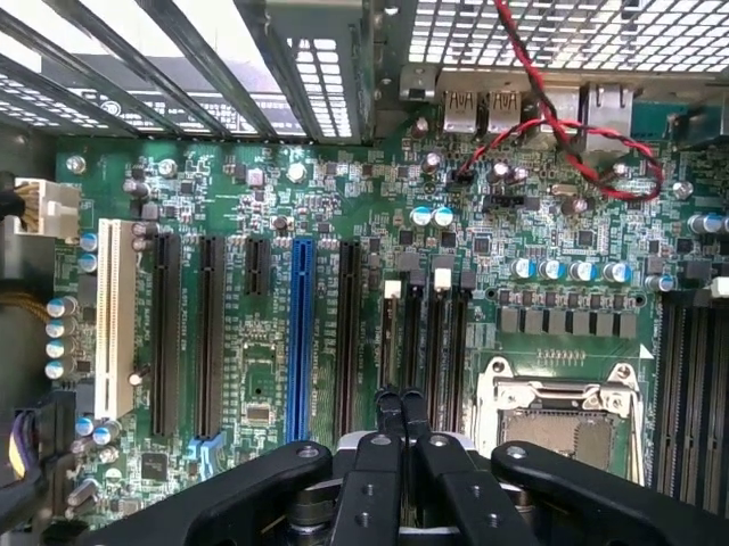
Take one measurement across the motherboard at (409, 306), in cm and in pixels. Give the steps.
Real size ≈ 28.0 cm
Edge pixels: (74, 332), (702, 284)
Size in the image = sqrt((702 - 74)^2 + (332 - 284)^2) = 630 px
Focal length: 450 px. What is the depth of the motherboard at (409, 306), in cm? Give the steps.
Depth = focal length * real size / size in the image = 450 * 28.0 / 630 = 20.0 cm
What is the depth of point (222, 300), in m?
0.200
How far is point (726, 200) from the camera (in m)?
0.195
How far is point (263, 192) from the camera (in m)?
0.198
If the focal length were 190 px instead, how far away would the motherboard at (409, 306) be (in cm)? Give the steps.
Depth = focal length * real size / size in the image = 190 * 28.0 / 630 = 8.4 cm
